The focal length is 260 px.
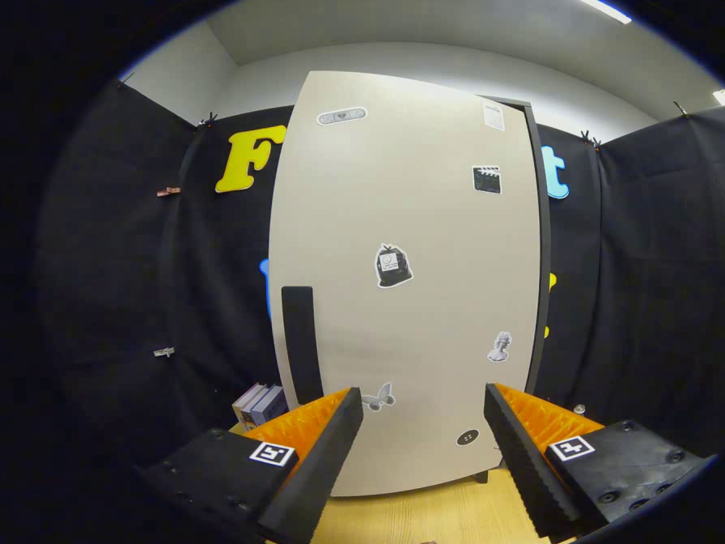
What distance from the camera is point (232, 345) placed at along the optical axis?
2.662 feet

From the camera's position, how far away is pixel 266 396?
0.524m

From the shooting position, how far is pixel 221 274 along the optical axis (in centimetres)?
82.3

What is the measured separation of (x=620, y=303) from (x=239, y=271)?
1.434m

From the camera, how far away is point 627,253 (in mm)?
647

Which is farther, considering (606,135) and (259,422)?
(606,135)

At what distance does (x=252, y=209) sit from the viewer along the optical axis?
2.673 feet

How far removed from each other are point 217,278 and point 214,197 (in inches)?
13.01

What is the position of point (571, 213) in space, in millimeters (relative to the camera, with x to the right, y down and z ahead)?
(834, -291, 812)

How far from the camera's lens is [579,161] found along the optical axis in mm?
794

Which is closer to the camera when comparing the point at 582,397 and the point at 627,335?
the point at 627,335

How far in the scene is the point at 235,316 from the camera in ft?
2.674

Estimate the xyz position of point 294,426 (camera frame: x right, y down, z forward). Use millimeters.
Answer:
(-37, 82, 103)

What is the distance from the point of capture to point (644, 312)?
0.531 m

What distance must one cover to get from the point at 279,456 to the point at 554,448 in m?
0.098

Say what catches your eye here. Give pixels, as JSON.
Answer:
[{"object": "dark handle", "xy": [302, 344]}, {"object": "wooden table", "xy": [415, 518]}]

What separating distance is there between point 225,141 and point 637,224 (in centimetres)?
165.9
